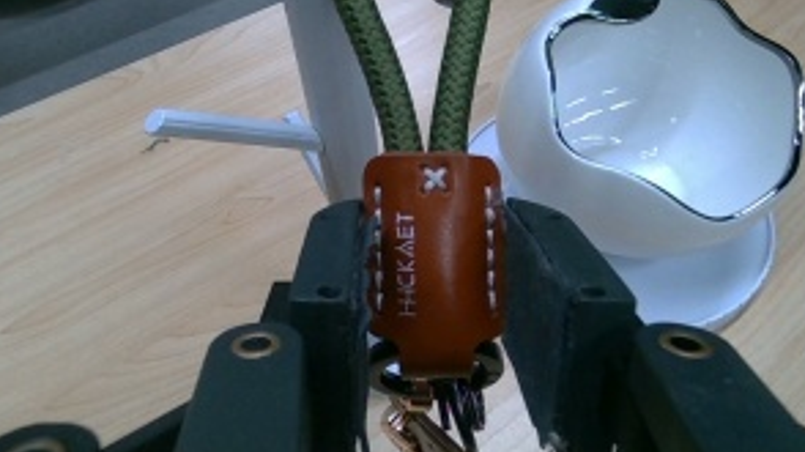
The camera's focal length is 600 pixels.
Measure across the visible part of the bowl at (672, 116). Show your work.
Physical size ≈ 12.0 cm
Opposite edges: (533, 34), (773, 202)
Apparent size = √((773 - 533)² + (202 - 34)²) = 293 px
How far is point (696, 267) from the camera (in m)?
0.29
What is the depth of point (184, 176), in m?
0.37
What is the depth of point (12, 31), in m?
1.61
